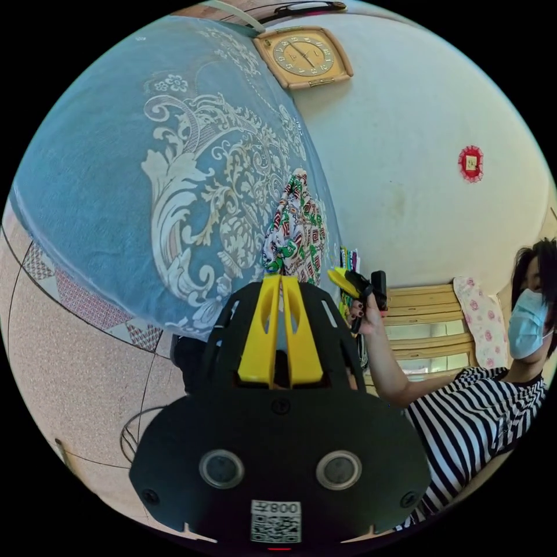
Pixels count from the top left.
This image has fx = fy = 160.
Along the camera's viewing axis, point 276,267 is 28.5 cm out.
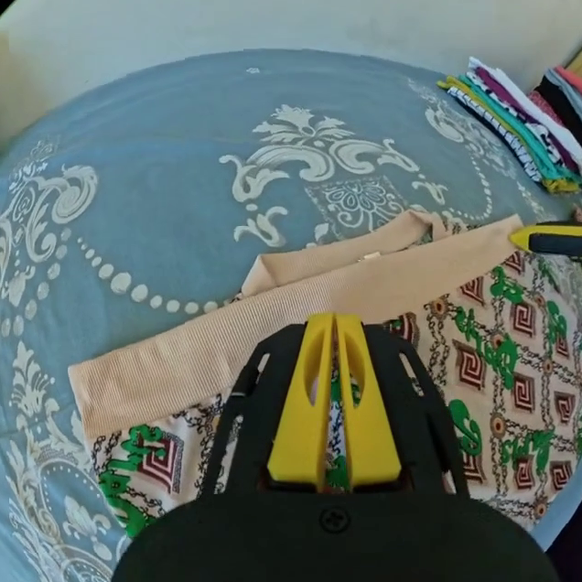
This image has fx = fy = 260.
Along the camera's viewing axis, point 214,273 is 26.1 cm out.
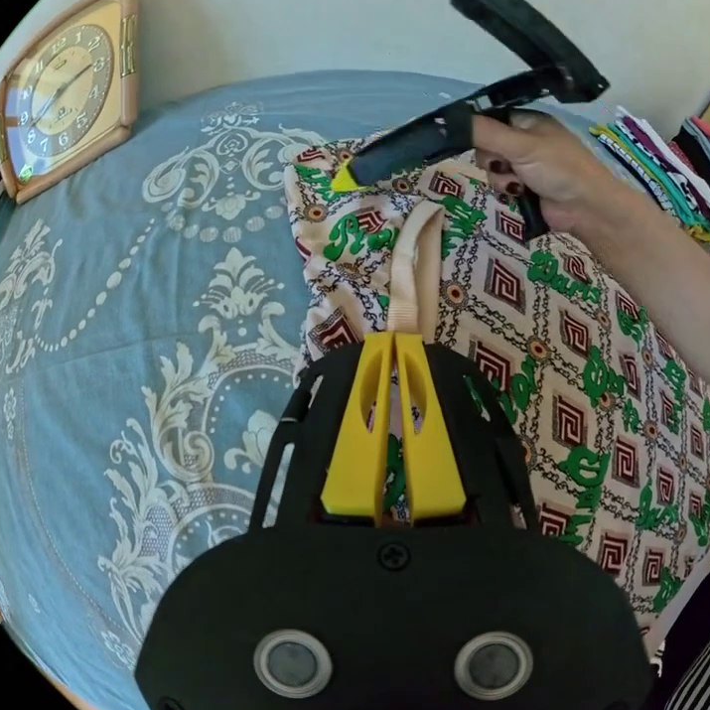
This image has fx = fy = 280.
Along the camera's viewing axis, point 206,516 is 19.0 cm out.
